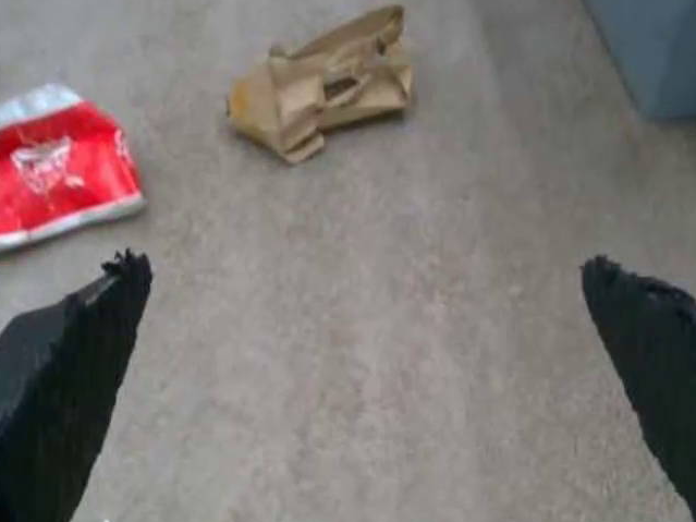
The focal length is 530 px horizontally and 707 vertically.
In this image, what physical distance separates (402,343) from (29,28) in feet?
1.814

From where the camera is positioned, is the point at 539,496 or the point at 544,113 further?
the point at 544,113

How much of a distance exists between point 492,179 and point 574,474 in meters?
0.200

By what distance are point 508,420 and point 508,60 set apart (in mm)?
300

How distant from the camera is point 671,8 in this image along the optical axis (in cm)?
43.2

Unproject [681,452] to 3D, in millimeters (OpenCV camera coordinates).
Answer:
(59, 25, 95)

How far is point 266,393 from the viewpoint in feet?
1.235

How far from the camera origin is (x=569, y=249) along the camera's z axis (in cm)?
42.5

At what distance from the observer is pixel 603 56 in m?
0.537

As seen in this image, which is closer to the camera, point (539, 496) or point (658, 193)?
point (539, 496)

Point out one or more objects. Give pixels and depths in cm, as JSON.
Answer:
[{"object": "red snack packet", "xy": [49, 168], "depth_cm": 45.1}]

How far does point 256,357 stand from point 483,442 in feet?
0.545

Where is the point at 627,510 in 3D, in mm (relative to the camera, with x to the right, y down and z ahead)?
(170, 114, 327)

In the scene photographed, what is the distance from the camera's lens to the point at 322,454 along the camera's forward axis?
353 mm

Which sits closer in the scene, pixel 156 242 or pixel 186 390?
pixel 186 390

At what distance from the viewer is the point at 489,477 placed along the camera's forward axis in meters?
0.340

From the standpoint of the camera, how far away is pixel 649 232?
0.429 m

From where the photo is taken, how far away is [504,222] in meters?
0.442
